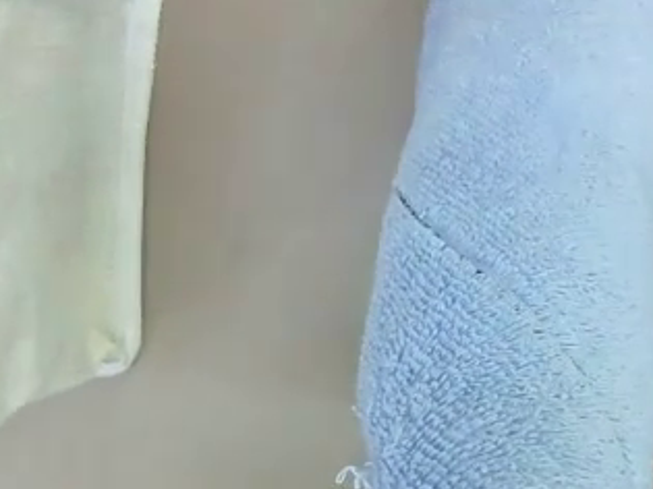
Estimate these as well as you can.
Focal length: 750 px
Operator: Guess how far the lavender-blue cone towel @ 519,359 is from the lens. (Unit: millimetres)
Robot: 110 mm
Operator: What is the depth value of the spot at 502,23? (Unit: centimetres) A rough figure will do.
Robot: 15 cm
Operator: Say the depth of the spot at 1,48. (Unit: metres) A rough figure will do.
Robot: 0.19 m
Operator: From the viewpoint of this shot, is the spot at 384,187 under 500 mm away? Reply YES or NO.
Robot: YES
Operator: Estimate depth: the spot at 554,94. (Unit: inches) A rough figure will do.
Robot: 5 in
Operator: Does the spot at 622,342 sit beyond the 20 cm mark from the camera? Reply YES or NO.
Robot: NO
